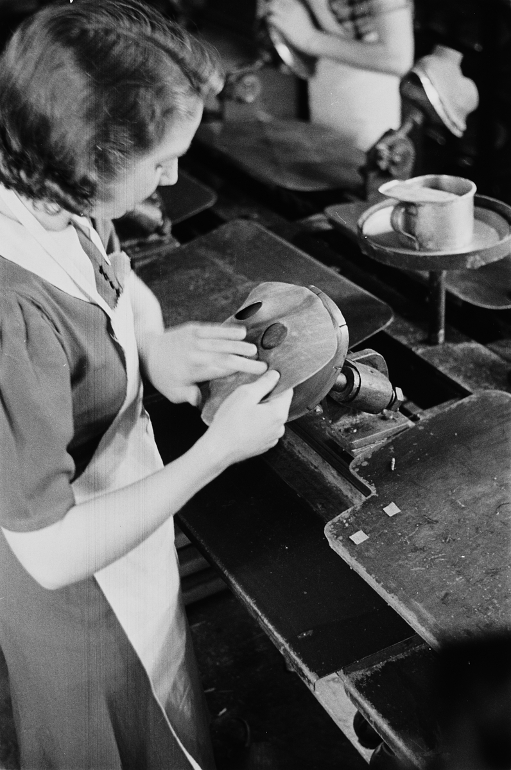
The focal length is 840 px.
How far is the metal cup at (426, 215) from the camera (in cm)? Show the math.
Edge pixels: (379, 191), (476, 191)
Real size ≈ 20.1 cm
Size in the image = 476 - 379 = 97 px
Distance from the camera = focal length * real size / size in the image = 840 * 20.1 / 97 = 174.1 cm
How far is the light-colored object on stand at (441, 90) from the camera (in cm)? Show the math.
Edge pixels: (418, 60), (462, 135)
Real size ≈ 21.0 cm
Size in the image = sqrt((462 - 418)^2 + (135 - 60)^2) = 87 px
Distance from the camera = focal length * real size / size in the image = 840 * 21.0 / 87 = 202.8 cm
